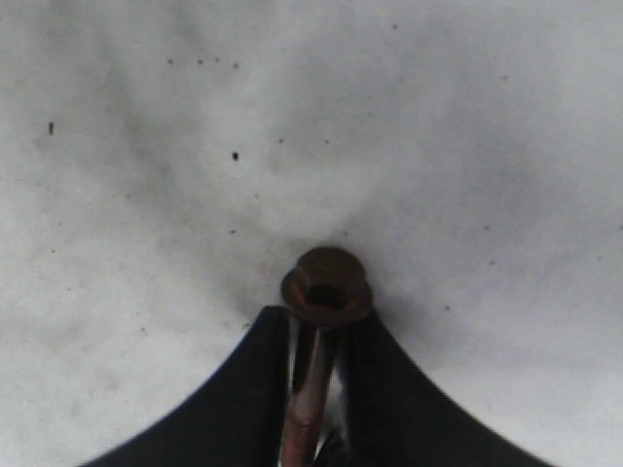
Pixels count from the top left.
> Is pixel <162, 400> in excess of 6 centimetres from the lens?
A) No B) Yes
B
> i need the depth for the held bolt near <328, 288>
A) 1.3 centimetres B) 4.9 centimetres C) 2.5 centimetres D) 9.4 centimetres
D
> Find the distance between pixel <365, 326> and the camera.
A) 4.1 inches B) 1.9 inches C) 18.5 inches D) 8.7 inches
A
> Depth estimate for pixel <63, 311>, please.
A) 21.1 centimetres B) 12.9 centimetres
B
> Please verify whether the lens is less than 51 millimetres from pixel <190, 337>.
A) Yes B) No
B
